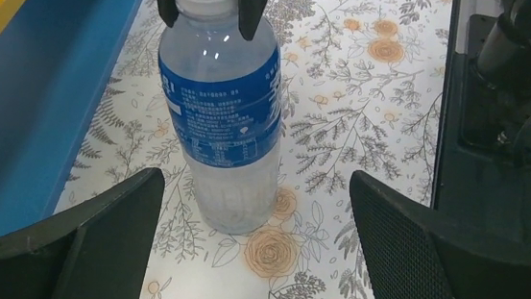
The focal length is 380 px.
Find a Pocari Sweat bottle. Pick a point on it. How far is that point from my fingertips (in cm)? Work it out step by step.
Where the fingertips would meet: at (254, 177), depth ≈ 14.9 cm
Pocari Sweat bottle: at (221, 77), depth ≈ 16.7 cm
Forward = object depth - fingertip depth = 16.7 - 14.9 = 1.8 cm
Right of the fingertips ≈ -1.5 cm
Down from the fingertips ≈ -4.2 cm
Distance = sqrt(forward^2 + right^2 + down^2) = sqrt(1.8^2 + (-1.5)^2 + (-4.2)^2) = 4.8 cm
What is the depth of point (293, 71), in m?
0.401
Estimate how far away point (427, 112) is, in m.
0.361
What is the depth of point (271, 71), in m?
0.179
